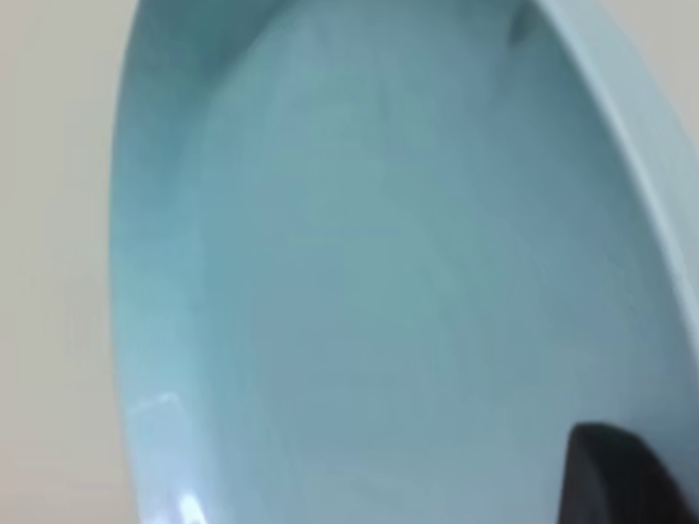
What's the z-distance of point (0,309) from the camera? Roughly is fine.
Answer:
0.57 m
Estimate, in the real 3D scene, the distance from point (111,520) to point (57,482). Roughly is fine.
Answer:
0.04 m
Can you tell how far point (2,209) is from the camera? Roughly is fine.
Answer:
0.56 m
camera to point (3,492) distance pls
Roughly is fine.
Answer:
0.59 m
